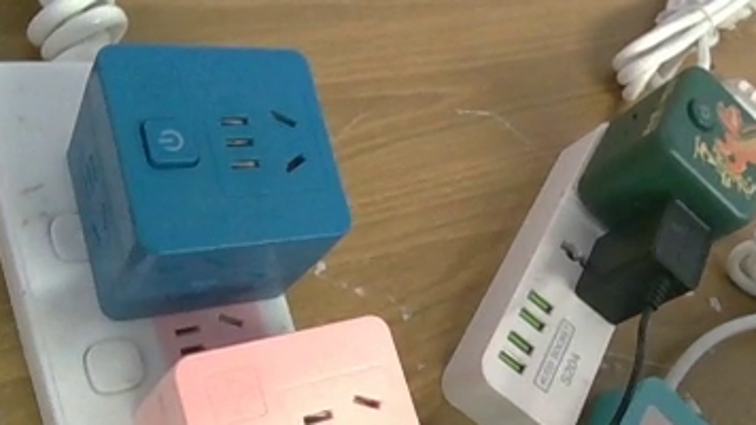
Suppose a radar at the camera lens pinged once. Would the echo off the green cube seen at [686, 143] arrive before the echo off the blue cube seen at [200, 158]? no
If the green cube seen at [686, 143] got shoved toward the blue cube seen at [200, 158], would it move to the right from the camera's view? no
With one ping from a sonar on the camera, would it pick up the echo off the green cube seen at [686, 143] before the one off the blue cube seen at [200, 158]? no
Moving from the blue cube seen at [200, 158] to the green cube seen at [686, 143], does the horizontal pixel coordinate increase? yes
